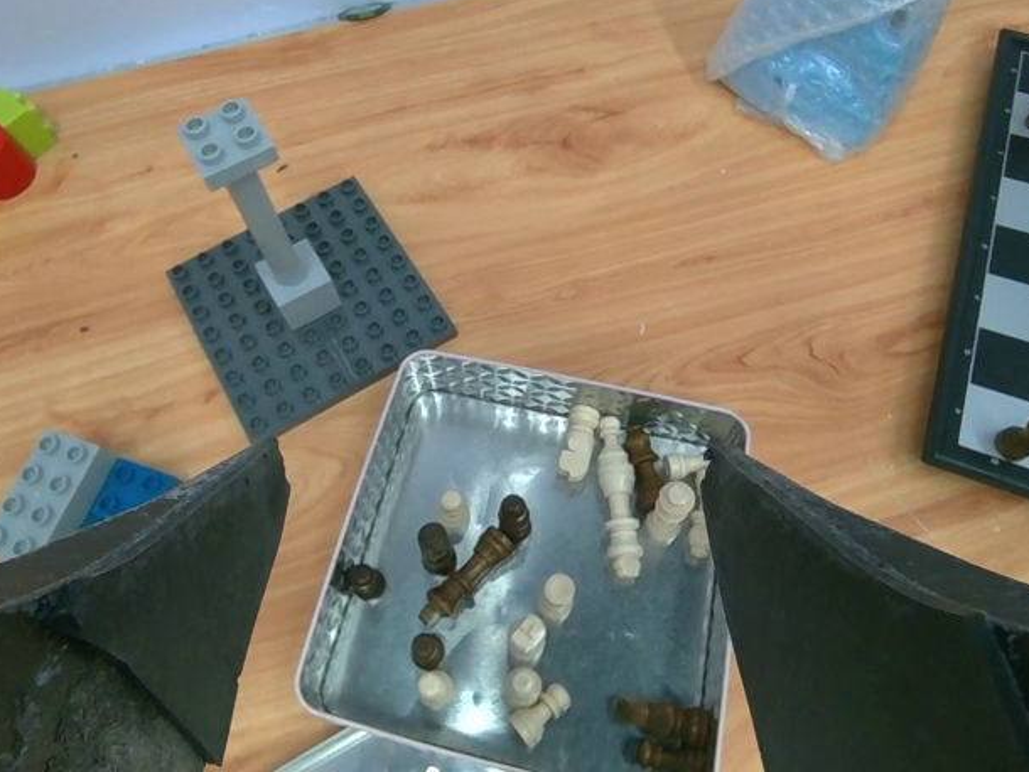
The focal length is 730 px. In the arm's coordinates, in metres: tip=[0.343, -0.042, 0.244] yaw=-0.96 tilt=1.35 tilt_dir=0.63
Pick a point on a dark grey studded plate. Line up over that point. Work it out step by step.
Dark grey studded plate: pixel (290, 371)
Going straight down, the gripper lands at: (525, 615)
Gap right in the picture ≈ -0.129 m
Gap up in the picture ≈ 0.127 m
Picture right, in the arm's axes = (cos(yaw), sin(yaw)) = (cos(-0.96), sin(-0.96)) = (0.574, -0.819)
Picture up, in the arm's axes = (-sin(yaw), cos(yaw)) = (0.819, 0.574)
Move = gap right × picture right + gap up × picture up = -0.129 × (0.574, -0.819) + 0.127 × (0.819, 0.574) = (0.030, 0.179) m
Goal = tip + move = (0.343, -0.042) + (0.030, 0.179) = (0.373, 0.137) m
Length of the move = √(0.030² + 0.179²) = 0.181 m
Already lined up (within 0.02 m)? 0.181 ≥ 0.02, so no
